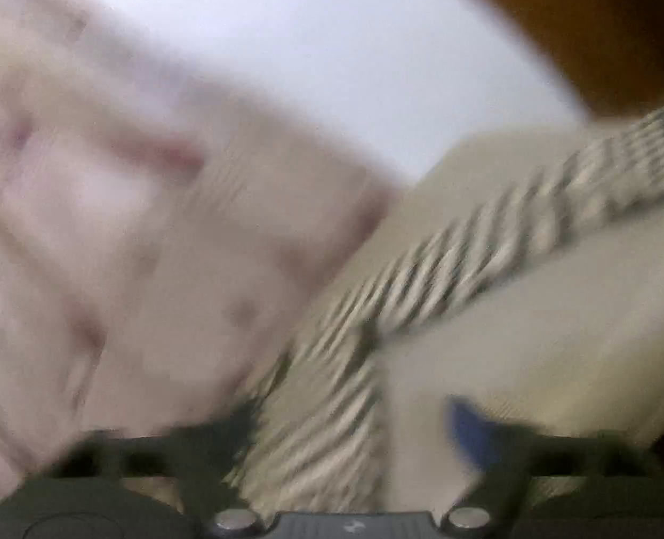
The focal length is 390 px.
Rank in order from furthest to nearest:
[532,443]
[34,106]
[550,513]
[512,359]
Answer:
[34,106] → [512,359] → [532,443] → [550,513]

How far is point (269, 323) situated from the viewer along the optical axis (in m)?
0.788

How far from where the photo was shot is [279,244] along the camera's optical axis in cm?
76.7

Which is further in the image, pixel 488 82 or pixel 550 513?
pixel 488 82

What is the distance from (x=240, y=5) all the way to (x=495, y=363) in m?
0.809

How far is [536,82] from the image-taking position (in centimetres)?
74.8

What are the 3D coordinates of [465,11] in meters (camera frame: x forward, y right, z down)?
(0.710, 0.281, -0.578)

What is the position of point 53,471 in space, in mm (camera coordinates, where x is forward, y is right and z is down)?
(63, -61, 41)

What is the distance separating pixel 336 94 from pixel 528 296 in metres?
0.622

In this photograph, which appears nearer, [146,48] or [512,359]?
[512,359]

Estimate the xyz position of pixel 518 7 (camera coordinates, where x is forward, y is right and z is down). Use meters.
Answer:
(0.710, 0.420, -0.630)

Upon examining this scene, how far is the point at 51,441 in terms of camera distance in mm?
741

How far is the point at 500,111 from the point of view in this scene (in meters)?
0.758

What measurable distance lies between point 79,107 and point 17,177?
0.680ft

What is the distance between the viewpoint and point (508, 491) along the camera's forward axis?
59mm

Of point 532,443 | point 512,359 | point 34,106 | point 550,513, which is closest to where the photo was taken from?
point 550,513

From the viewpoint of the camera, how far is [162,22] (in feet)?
2.162

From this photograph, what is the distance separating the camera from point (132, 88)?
0.651 meters

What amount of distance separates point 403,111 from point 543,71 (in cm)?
36.5

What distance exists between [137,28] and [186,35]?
0.378 ft

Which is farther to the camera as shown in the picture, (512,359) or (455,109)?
(455,109)

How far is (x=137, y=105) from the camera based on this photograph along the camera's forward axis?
654 mm

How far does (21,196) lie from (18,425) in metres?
0.556
